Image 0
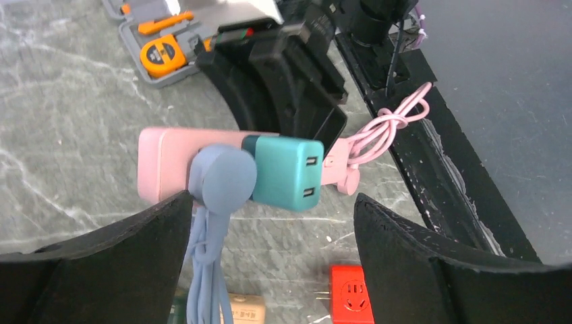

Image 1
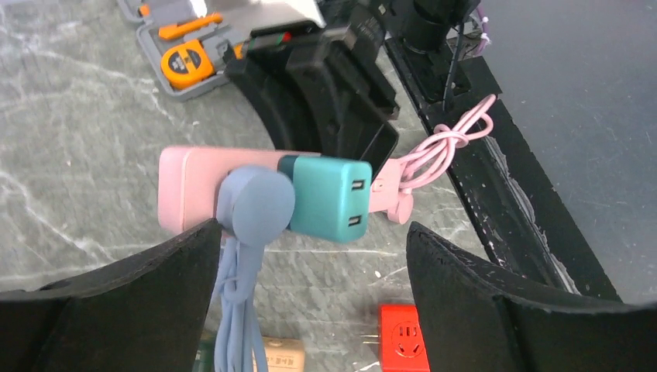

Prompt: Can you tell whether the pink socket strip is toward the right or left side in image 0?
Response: Left

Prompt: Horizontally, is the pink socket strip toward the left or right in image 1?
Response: Left

